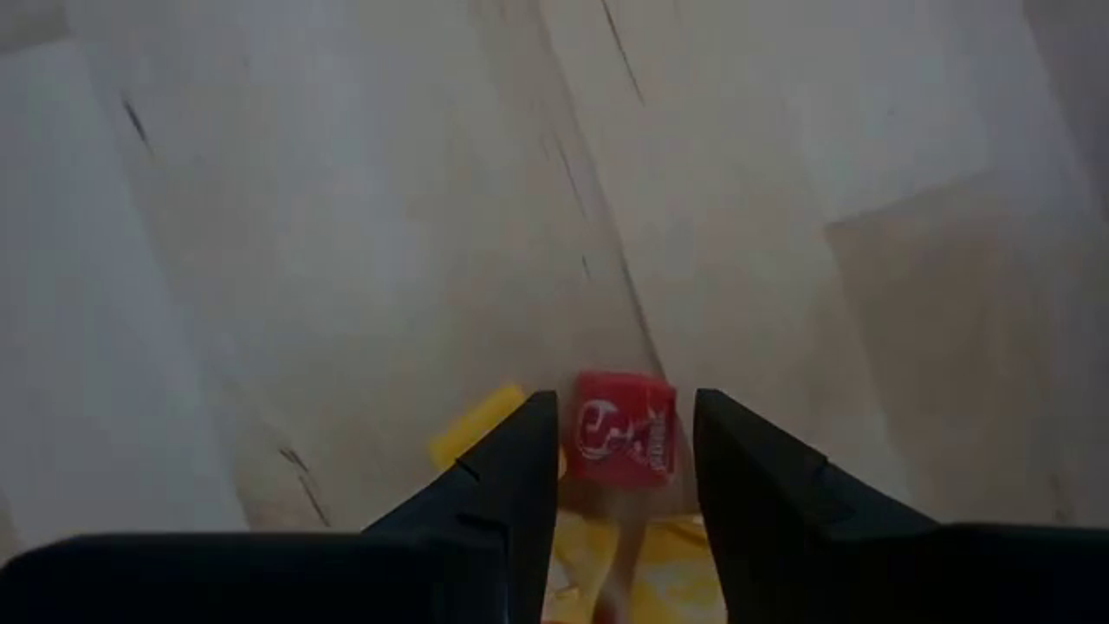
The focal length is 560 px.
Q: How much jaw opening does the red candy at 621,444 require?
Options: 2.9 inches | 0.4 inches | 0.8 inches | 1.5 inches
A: 0.8 inches
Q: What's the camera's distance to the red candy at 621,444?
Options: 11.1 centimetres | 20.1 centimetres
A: 11.1 centimetres
